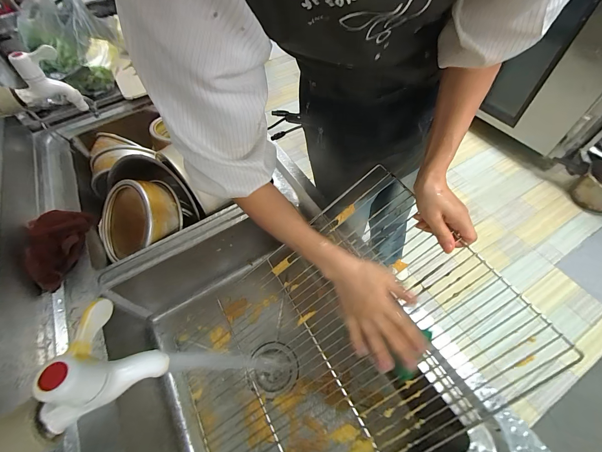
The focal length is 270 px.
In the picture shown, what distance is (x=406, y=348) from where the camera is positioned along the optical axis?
39.8 cm

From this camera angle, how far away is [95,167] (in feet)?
2.23

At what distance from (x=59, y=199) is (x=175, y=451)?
1.955ft

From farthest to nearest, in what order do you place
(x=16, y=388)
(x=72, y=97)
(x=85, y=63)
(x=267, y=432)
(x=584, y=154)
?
(x=584, y=154) > (x=85, y=63) > (x=267, y=432) > (x=72, y=97) > (x=16, y=388)

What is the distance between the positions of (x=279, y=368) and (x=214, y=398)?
0.14 metres

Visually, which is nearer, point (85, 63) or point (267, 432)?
point (267, 432)

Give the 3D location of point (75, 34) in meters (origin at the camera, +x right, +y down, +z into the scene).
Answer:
(-0.632, -0.534, 0.749)

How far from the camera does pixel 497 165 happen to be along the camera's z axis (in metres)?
1.60

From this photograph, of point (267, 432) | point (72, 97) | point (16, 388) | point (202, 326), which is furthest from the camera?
point (202, 326)

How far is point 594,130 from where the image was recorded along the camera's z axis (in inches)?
52.64

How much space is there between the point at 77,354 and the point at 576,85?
1.88 metres

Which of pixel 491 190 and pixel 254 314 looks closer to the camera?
pixel 254 314

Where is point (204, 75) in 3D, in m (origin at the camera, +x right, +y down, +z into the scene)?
(-0.088, -0.136, 0.243)

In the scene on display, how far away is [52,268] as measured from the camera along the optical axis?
50.1 centimetres

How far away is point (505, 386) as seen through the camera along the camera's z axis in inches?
14.35

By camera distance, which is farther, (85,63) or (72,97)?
(85,63)

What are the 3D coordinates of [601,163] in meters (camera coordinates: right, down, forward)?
(1.529, -0.317, 1.366)

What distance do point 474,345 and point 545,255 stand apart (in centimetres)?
128.7

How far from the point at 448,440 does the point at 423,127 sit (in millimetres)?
515

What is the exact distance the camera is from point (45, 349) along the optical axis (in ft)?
1.43

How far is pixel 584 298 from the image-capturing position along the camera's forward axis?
1.16 m

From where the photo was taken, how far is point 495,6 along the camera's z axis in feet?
0.98

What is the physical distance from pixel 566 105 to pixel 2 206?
6.725ft
